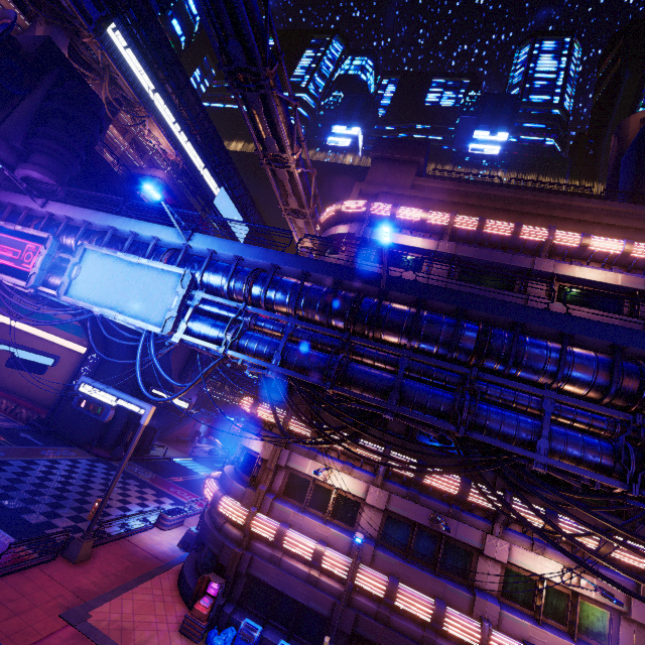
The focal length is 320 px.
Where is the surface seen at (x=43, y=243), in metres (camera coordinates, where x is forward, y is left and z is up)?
(17.17, 14.84, 4.21)

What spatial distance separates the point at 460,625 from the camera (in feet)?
39.8

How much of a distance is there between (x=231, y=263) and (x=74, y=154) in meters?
16.5

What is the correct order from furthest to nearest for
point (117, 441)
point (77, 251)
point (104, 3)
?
point (104, 3) → point (117, 441) → point (77, 251)

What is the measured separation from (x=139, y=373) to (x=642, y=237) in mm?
28412

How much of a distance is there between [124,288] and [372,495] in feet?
49.5

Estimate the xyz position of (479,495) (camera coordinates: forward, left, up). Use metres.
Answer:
(13.52, -6.57, -7.25)

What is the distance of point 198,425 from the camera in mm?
53562

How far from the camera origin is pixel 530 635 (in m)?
12.1

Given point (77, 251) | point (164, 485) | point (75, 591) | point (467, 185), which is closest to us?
point (75, 591)

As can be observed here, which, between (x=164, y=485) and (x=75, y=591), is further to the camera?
(x=164, y=485)

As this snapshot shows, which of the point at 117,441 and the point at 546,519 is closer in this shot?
the point at 546,519

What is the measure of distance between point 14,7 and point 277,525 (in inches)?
2160

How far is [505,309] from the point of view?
1177cm

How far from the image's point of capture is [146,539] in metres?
18.8

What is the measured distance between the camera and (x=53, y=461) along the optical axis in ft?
82.9

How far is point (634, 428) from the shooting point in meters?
11.2

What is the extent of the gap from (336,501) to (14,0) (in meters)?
57.4

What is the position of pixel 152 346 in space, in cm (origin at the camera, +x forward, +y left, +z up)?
(1636, 861, -120)

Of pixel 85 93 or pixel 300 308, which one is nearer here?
pixel 300 308

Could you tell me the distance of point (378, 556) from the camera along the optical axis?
1382cm

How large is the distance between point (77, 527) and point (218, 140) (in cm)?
5548

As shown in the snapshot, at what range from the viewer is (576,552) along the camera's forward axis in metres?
12.8
